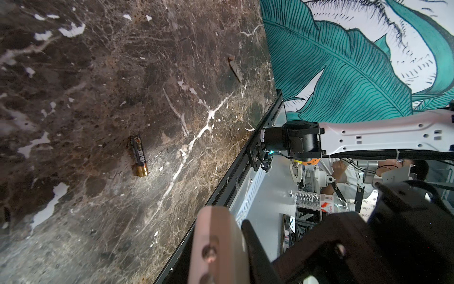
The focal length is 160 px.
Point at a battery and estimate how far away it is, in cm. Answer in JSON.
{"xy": [136, 141], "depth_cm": 16.8}
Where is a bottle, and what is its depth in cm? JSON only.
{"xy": [327, 203], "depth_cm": 68.6}
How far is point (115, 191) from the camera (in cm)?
15.8
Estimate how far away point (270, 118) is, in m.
0.52
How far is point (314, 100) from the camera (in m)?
0.63
